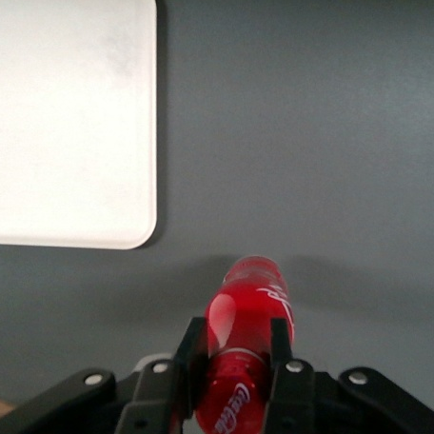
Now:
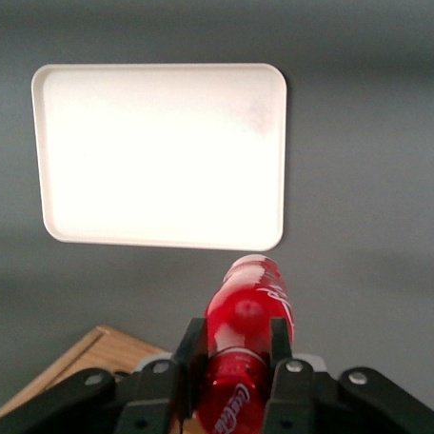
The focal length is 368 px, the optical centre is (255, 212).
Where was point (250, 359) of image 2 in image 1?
moved
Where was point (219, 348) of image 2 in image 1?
moved
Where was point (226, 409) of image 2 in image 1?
moved
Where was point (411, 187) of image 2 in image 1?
[340, 156]
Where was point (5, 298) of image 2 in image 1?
out of view
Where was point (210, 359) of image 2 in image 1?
on the gripper
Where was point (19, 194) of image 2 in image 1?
out of view
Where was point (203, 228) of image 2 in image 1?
[42, 216]
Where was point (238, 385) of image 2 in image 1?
moved
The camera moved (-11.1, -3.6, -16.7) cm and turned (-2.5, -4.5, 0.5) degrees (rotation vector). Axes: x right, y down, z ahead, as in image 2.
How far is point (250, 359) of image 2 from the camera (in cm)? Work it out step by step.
In image 1: it moved, so can't triangulate
Depth by eye: about 13.9 cm
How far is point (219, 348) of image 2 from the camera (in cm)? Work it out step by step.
In image 1: it moved, so can't triangulate
Depth by eye: about 15.8 cm
